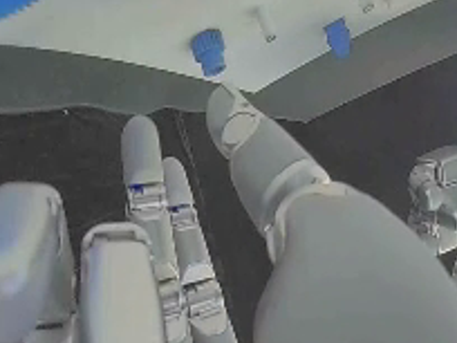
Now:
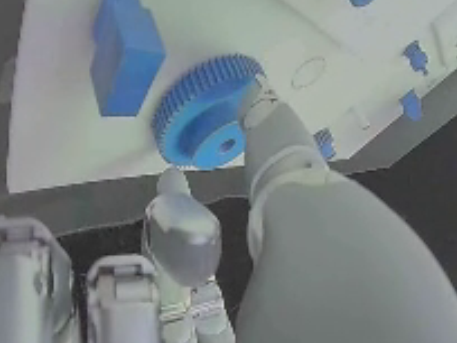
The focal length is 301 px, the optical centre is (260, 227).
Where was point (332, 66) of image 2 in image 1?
out of view
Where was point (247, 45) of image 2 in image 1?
out of view
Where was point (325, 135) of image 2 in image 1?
[216, 38]
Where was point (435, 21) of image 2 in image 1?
out of view
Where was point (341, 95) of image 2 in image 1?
out of view
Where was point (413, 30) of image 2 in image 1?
out of view
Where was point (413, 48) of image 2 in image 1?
out of view
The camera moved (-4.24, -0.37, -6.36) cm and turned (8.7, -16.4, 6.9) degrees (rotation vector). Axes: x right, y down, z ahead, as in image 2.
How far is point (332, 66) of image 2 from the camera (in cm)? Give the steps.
In image 1: out of view, so can't triangulate
Estimated depth: about 17.1 cm
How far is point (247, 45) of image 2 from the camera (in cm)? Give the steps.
In image 1: out of view, so can't triangulate
Estimated depth: about 12.1 cm
